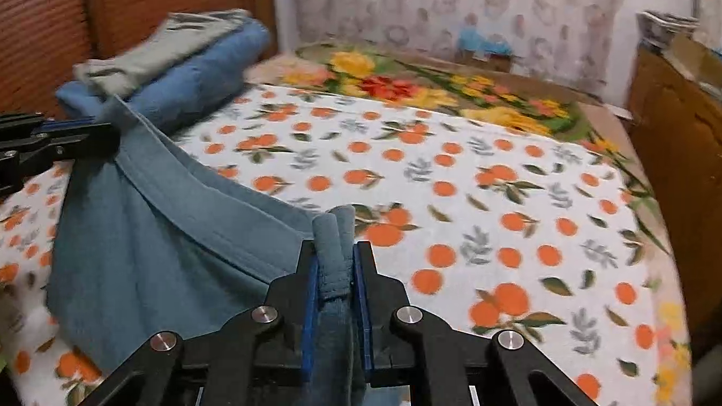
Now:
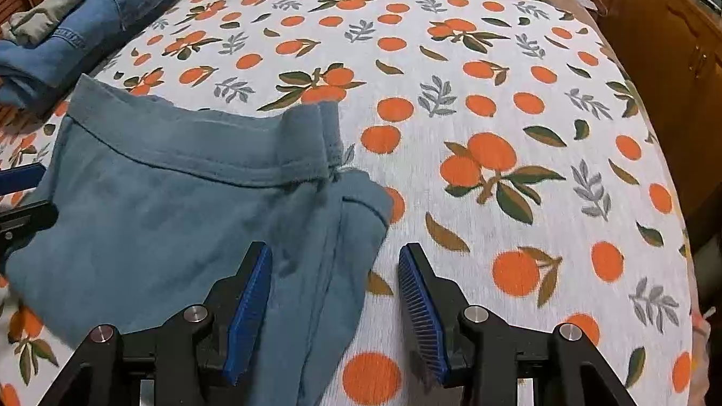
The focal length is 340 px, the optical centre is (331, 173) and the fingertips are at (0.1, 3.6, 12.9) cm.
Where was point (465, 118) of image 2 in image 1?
[495, 268]
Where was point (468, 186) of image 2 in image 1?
[488, 327]
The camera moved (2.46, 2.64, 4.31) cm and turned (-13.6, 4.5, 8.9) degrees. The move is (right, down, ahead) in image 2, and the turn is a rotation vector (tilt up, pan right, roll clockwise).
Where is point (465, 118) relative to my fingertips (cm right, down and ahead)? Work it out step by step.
Same point in image 1: (495, 268)
Lens distortion: too large to triangulate
Depth by eye ≈ 16.7 cm
Right of the camera ≈ 7.0 cm
Down from the camera ≈ -2.9 cm
From the fingertips = (right, down, depth) − fingertips = (7.0, -2.9, 16.7) − (0.1, 3.6, 12.9) = (6.9, -6.5, 3.8) cm
Between the fingers? no
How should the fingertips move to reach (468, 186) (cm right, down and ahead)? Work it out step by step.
Same point in image 1: (488, 327)
Lens distortion: too large to triangulate
Depth by eye ≈ 14.2 cm
Right of the camera ≈ 6.1 cm
Down from the camera ≈ 0.6 cm
From the fingertips = (right, down, depth) − fingertips = (6.1, 0.6, 14.2) − (0.1, 3.6, 12.9) = (6.0, -3.0, 1.3) cm
Between the fingers? no
